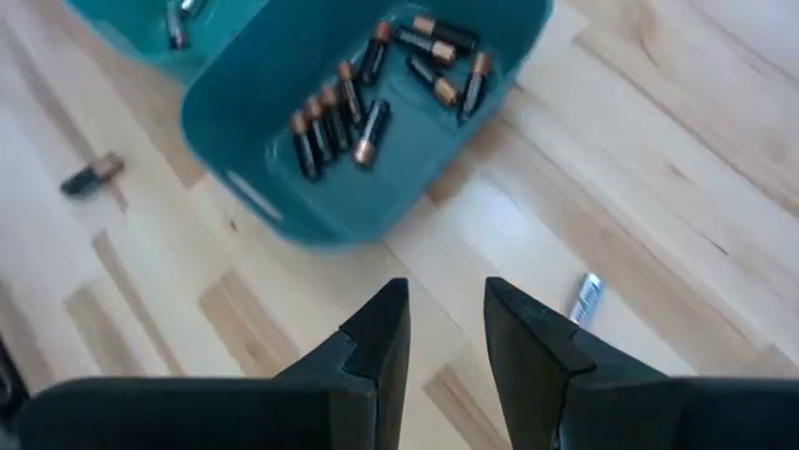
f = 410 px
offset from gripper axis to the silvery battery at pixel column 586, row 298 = 10cm to the right, 7cm down
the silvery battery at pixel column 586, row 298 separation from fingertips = 17cm
